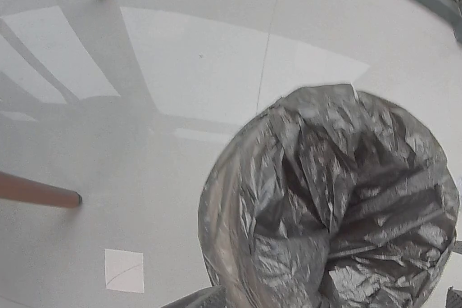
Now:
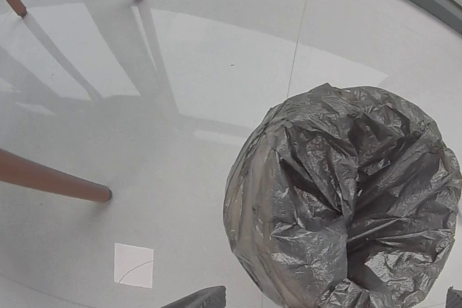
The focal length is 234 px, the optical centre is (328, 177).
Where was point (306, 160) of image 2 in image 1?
moved
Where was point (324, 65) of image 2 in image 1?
[304, 58]
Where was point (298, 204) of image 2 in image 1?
moved
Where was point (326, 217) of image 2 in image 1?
moved
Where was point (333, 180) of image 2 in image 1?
moved
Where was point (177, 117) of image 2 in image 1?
[151, 116]
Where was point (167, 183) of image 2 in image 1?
[143, 185]
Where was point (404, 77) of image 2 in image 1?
[387, 65]
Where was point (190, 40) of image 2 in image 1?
[163, 36]
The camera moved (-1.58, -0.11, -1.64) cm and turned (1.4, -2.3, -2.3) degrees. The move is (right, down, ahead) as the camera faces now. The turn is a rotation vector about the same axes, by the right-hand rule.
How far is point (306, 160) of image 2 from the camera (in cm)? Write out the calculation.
Same point in image 1: it moved, so can't triangulate
Depth ≈ 19.2 cm
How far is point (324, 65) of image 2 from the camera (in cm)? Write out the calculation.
Same point in image 1: (304, 58)
Lens distortion: too large to triangulate
Depth ≈ 46.1 cm
